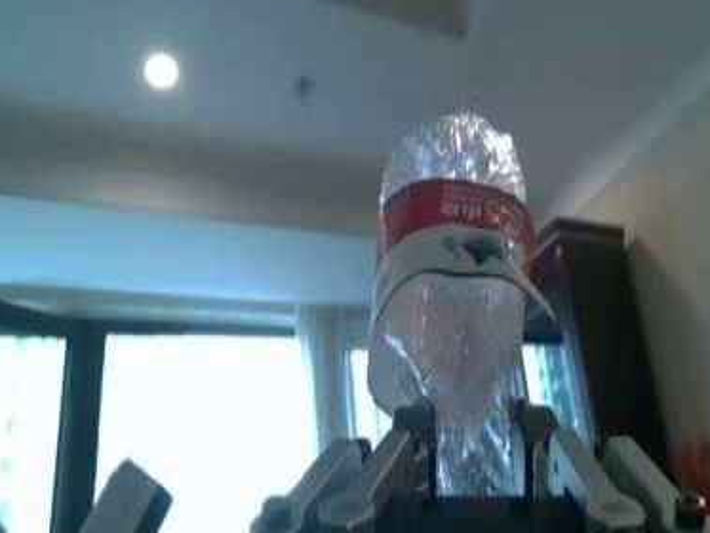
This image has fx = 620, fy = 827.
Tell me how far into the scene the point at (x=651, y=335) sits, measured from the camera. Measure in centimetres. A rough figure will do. 252 cm
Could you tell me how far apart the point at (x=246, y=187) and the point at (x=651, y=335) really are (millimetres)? 1868 mm
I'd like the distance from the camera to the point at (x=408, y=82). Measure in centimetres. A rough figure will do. 253 cm
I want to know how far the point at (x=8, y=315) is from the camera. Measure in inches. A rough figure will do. 127 in
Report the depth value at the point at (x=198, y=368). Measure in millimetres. 3649 mm
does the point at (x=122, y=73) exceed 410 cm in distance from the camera No
